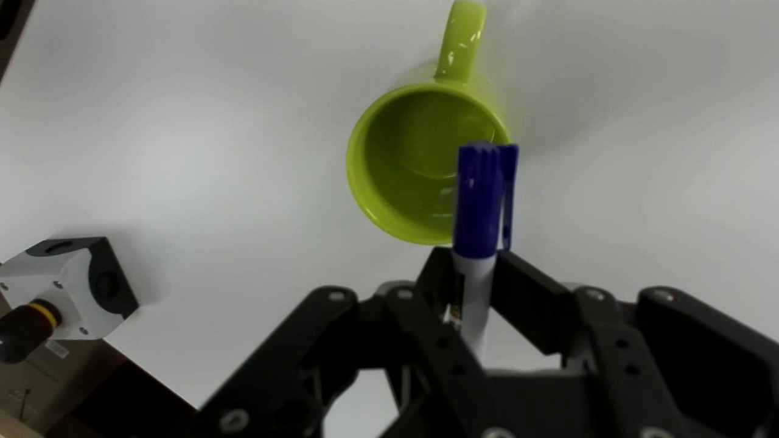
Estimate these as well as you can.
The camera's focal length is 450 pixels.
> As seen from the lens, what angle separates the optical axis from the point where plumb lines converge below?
approx. 29 deg
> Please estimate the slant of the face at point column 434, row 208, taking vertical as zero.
approx. 2 deg
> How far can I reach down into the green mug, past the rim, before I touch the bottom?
approx. 8.9 cm
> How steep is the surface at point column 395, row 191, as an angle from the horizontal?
approx. 88 deg
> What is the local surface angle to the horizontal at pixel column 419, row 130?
approx. 2 deg
